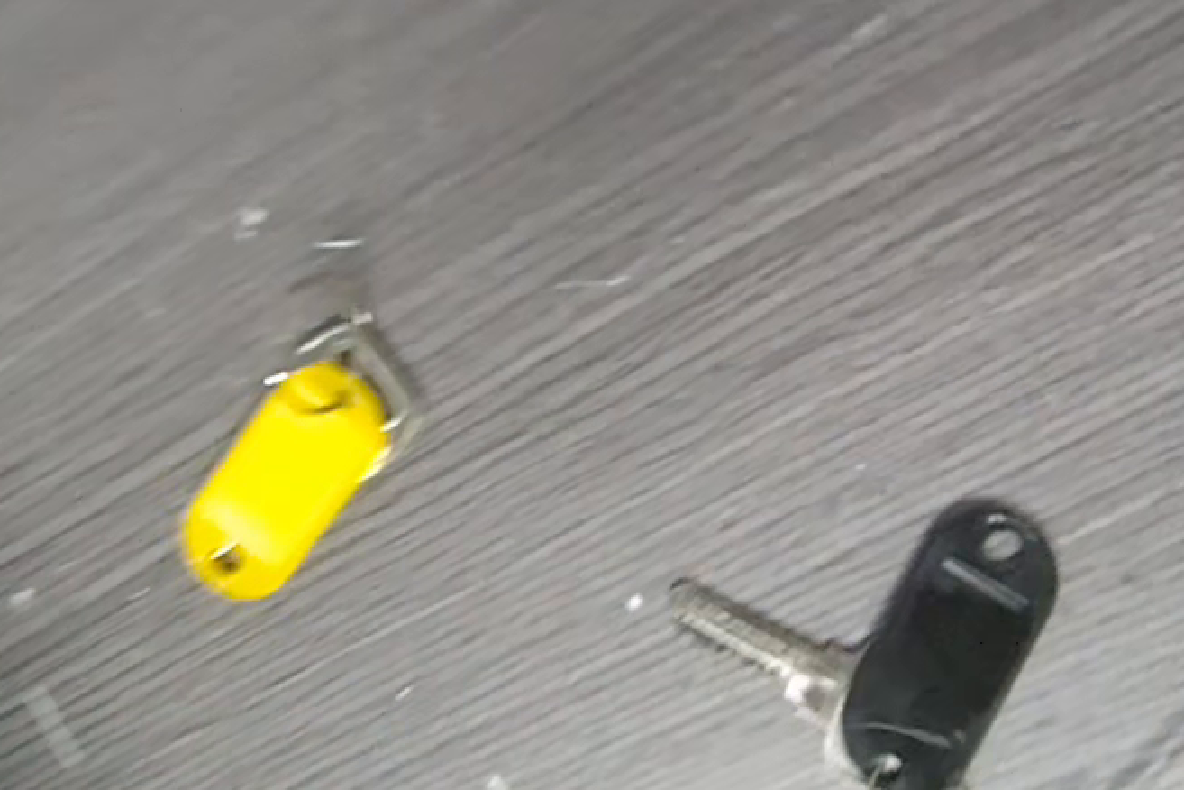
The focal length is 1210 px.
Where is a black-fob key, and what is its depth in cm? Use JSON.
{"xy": [939, 657], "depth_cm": 20.3}
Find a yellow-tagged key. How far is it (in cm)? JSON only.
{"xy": [339, 410], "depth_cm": 21.9}
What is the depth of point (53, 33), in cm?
23.5
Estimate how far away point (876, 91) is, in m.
0.201
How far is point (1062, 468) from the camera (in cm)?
20.0
